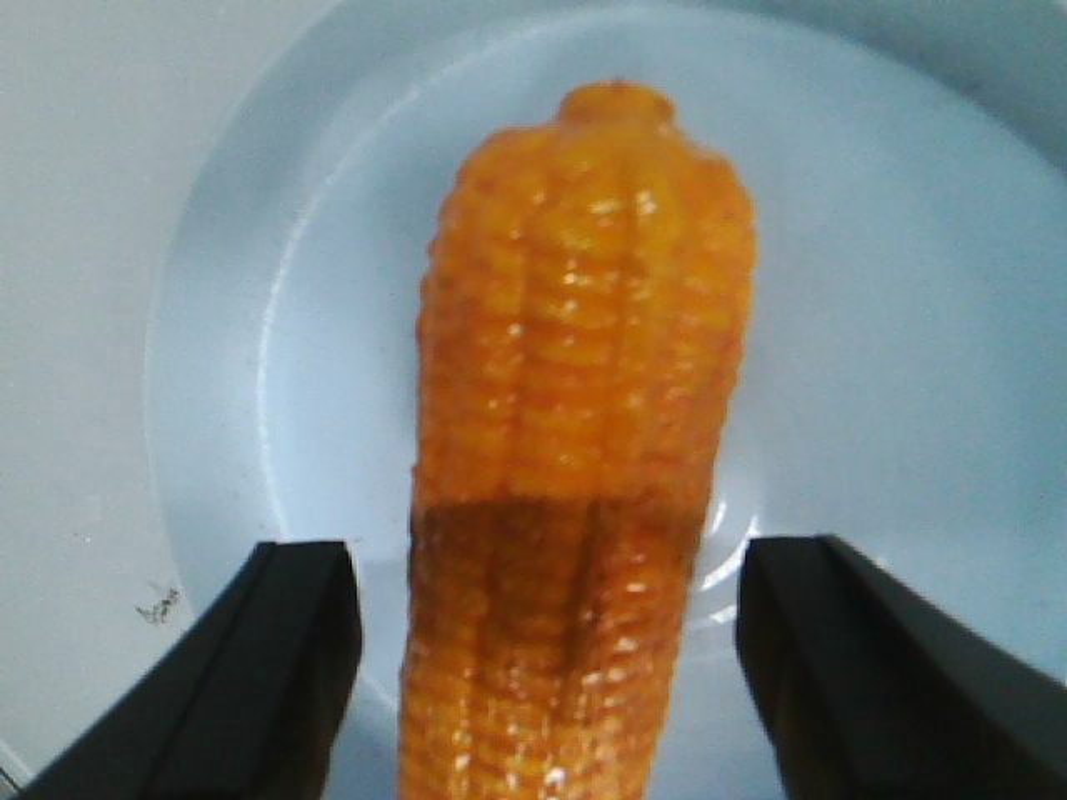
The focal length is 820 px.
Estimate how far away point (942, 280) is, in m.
0.125
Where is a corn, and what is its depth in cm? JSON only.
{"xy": [587, 284], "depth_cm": 9.9}
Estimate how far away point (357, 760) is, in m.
0.183
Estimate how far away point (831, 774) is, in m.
0.078
